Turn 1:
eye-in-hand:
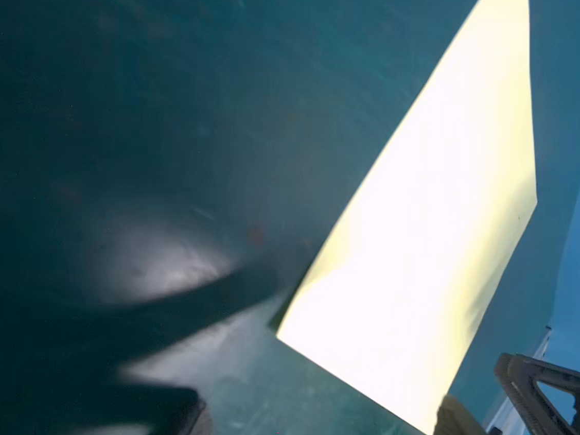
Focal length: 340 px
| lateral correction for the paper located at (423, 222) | 4.5 cm right |
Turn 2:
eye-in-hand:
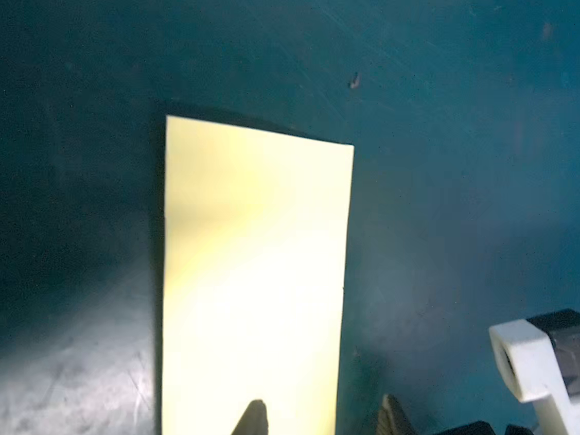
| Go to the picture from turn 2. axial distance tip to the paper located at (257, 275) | 6.7 cm |
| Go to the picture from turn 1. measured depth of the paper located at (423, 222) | 15.0 cm |
